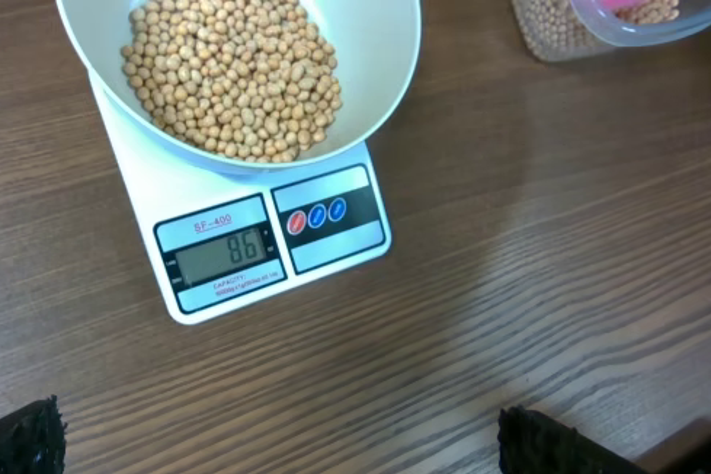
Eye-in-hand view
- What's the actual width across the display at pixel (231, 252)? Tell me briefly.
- Measured across, the display at pixel (231, 252) comes to 2.2 cm.
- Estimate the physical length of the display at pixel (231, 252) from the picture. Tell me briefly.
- The actual length of the display at pixel (231, 252) is close to 5.0 cm.
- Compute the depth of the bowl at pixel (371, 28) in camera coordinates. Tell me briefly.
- The camera is separated from the bowl at pixel (371, 28) by 26.4 cm.
